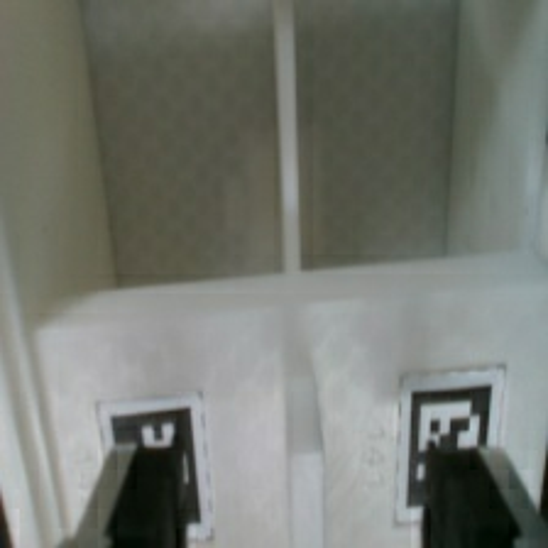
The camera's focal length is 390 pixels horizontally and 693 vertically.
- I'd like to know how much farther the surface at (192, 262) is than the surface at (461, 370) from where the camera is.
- About 0.049 m.
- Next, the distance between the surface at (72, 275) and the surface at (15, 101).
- About 0.031 m.
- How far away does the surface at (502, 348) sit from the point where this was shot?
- About 0.093 m.
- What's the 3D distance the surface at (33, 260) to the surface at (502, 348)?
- About 0.112 m.
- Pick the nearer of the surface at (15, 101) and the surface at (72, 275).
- The surface at (15, 101).
